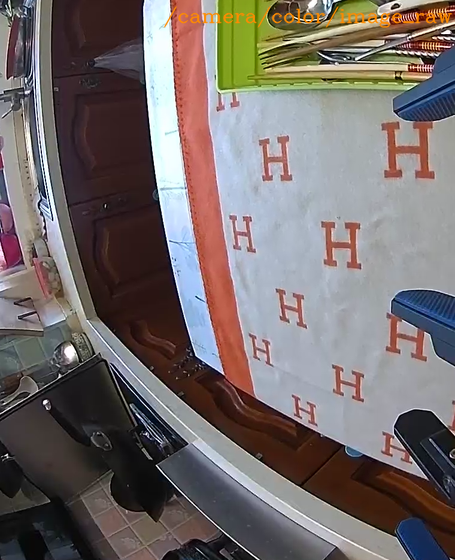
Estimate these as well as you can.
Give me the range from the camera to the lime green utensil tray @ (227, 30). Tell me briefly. The lime green utensil tray @ (227, 30) sits about 303 millimeters away.
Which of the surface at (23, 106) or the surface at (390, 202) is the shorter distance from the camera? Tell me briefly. The surface at (390, 202) is closest.
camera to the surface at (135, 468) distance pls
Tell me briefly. Around 814 millimeters.
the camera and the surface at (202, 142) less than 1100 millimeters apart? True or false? True.
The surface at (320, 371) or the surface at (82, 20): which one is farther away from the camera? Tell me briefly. That would be the surface at (82, 20).
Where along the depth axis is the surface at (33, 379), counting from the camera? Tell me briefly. 1169 millimeters from the camera.
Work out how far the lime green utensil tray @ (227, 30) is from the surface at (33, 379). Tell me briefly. 1278 millimeters
